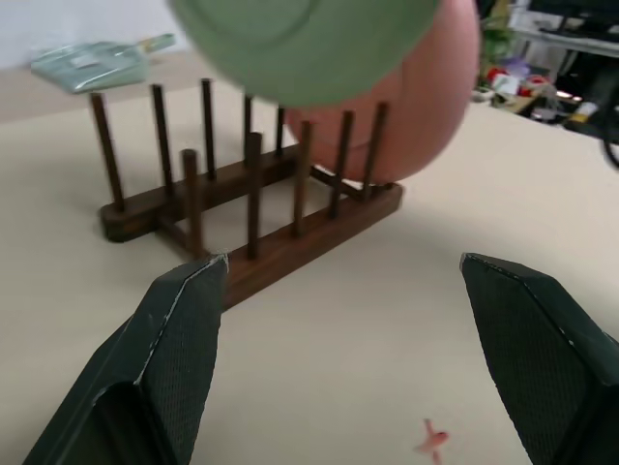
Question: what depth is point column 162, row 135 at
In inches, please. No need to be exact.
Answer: Roughly 10 in.

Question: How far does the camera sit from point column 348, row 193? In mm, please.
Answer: Roughly 310 mm.

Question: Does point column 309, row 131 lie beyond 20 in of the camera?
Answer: No

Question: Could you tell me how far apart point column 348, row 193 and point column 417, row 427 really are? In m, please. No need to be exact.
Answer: Around 0.19 m.

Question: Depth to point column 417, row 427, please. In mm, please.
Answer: I'd estimate 167 mm.

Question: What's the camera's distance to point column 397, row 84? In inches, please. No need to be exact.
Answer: Approximately 10 in.

